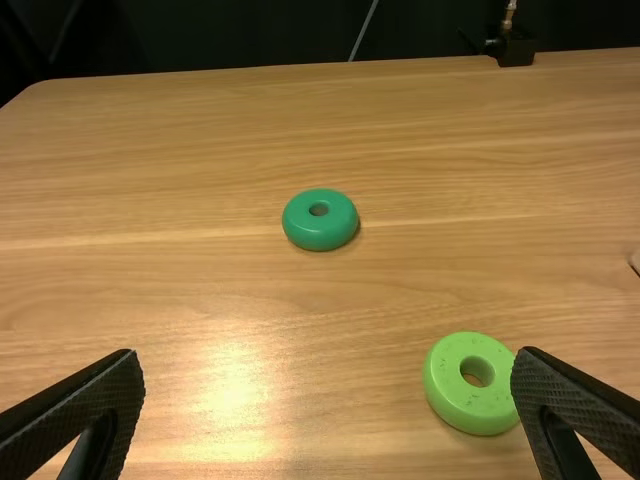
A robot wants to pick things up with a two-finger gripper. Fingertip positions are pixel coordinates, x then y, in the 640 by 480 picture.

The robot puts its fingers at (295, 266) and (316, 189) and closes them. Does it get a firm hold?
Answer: Yes

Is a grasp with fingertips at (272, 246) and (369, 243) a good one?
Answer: No

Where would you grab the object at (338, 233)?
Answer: [[270, 227], [370, 221]]

